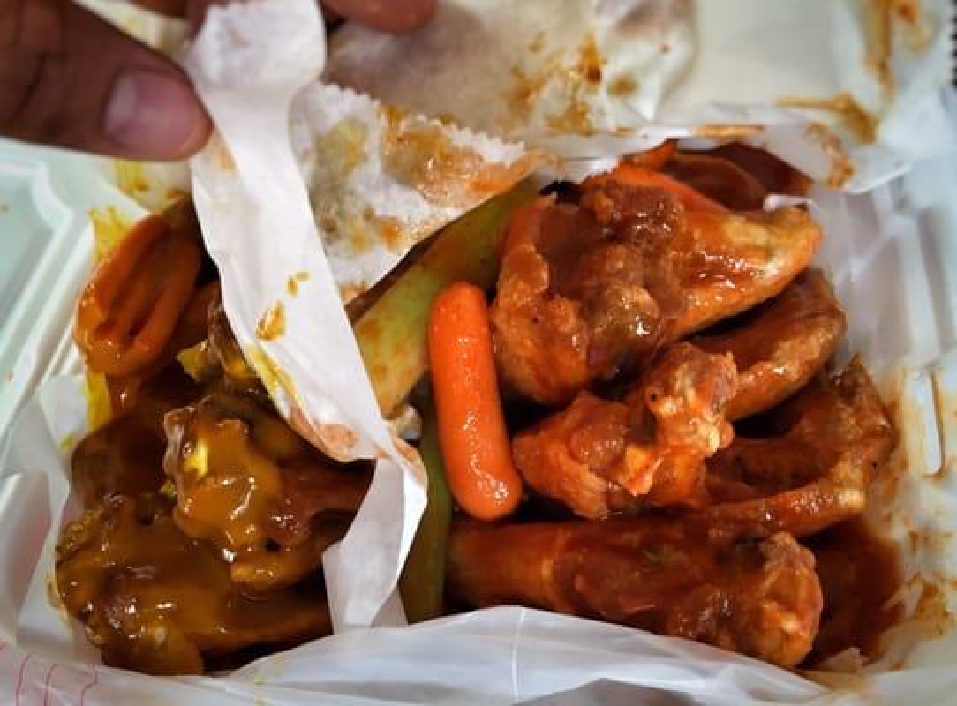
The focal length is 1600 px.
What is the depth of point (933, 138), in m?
0.334
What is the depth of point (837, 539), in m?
0.378
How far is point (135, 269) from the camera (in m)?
0.419
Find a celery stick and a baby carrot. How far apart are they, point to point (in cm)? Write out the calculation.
Celery stick: at (419, 290), depth ≈ 37.6 cm
Baby carrot: at (470, 405), depth ≈ 37.1 cm
Gap in the image plane ≈ 2.9 cm
Depth gap = 37.6 − 37.1 = 0.5 cm
Total distance = √(gap in the image plane² + depth gap²) = √(2.9² + 0.5²) = 2.9 cm
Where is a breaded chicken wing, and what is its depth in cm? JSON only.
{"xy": [629, 283], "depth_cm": 36.0}
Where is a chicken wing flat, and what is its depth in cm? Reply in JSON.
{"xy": [650, 581], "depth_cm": 34.8}
